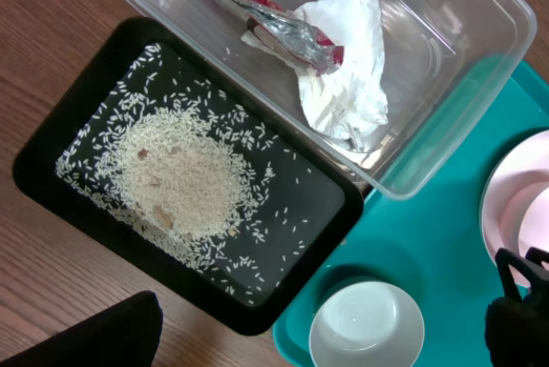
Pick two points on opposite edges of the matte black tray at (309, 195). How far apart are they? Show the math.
Actual size ≈ 29.7 cm
Opposite edges: (68, 89), (308, 279)
Size in the image = √((308 - 68)² + (279 - 89)²) = 306 px
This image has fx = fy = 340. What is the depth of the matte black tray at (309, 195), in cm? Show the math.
Depth = focal length × actual size / size in the image = 340 × 29.7 / 306 = 33.0 cm
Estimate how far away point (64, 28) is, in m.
0.31
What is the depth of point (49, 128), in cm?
31.8
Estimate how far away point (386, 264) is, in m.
0.39
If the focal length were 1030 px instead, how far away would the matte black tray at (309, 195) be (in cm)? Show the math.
Depth = focal length × actual size / size in the image = 1030 × 29.7 / 306 = 100.0 cm
